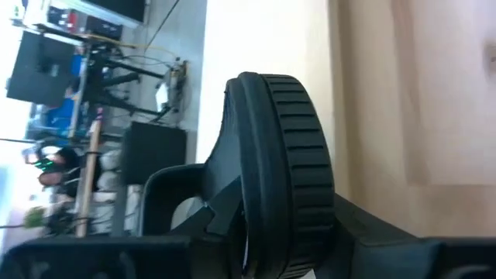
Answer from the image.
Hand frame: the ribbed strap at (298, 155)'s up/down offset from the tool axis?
up 2.7 centimeters
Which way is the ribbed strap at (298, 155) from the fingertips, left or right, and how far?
right 0.4 centimeters
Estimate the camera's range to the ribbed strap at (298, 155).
7.3 centimeters
